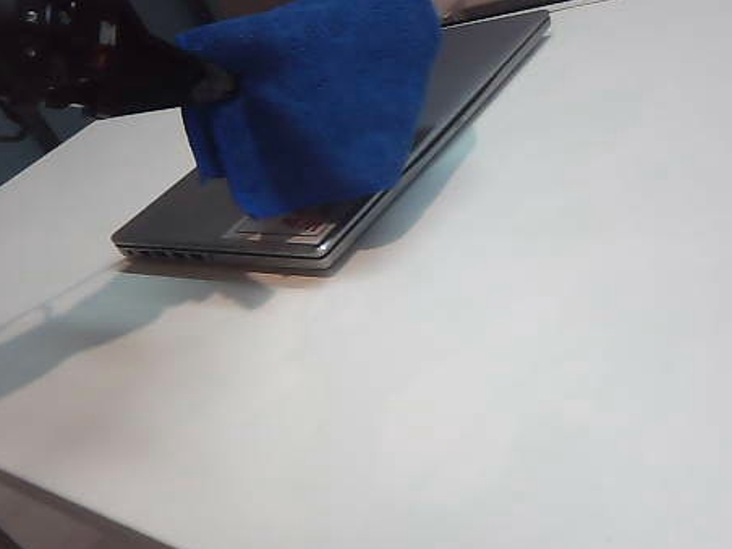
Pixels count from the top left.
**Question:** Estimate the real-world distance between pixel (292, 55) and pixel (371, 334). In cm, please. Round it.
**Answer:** 16

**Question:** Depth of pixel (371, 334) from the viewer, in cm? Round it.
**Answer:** 37

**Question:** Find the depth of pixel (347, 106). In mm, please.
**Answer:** 410

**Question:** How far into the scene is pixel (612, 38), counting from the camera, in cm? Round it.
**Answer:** 55

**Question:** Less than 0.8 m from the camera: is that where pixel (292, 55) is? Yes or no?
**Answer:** yes

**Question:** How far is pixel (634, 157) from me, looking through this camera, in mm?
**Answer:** 407

